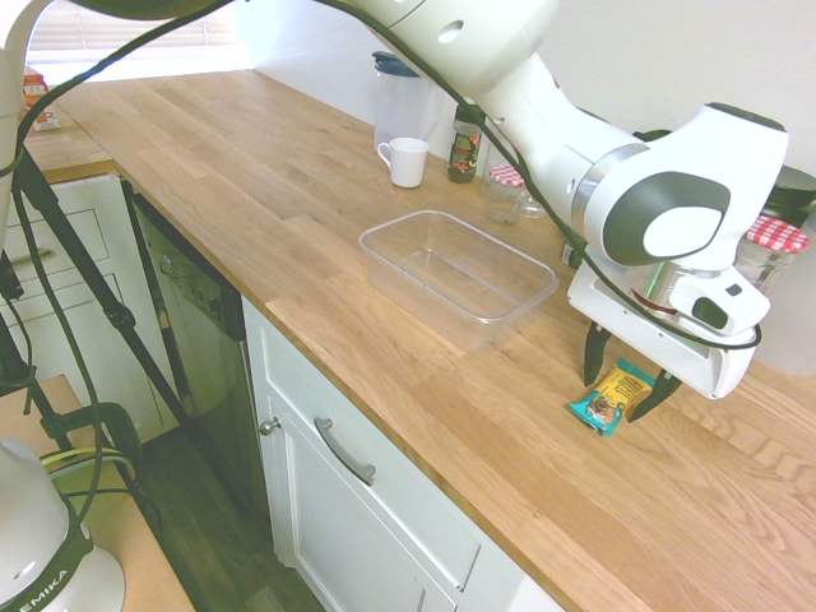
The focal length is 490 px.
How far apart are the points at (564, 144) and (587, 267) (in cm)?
17.0
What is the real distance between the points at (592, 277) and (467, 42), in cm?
37.2
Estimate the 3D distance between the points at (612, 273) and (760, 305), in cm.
13.7
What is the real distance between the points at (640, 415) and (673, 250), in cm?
25.0
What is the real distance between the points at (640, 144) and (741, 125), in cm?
7.1
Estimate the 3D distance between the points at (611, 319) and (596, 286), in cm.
4.1
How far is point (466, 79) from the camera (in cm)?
28.4
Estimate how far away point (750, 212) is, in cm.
41.6
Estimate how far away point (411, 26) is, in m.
0.258
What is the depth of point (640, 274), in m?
0.487
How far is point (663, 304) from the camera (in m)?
0.479
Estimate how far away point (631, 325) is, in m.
0.540
